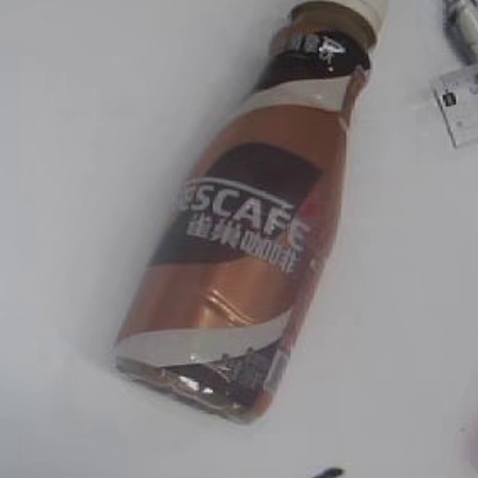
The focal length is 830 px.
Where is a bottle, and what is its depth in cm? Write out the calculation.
Pixel: (218, 309)
Edge pixels: (203, 154), (339, 210)
Size in pixels = √((339 − 203)² + (210 − 154)²) = 147 px
Real size ≈ 5.0 cm
Depth = focal length × real size ÷ size in pixels = 830 × 5.0 ÷ 147 = 28.2 cm
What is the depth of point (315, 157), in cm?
27.7
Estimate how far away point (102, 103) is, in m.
0.320
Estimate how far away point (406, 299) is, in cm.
33.3
